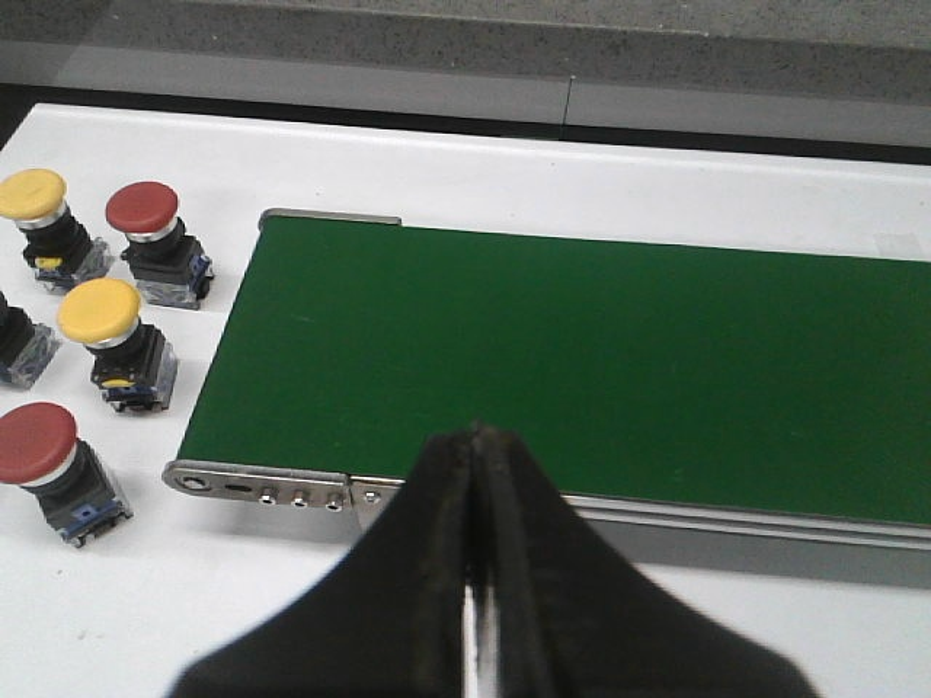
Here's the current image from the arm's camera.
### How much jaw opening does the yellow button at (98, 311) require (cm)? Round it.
Around 4 centimetres across.

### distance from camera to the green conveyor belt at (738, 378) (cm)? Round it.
Somewhere near 34 centimetres.

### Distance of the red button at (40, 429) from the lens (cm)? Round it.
Somewhere near 31 centimetres.

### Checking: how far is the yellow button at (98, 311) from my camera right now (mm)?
347 millimetres, roughly.

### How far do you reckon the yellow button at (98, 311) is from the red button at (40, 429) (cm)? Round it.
It comes to 6 centimetres.

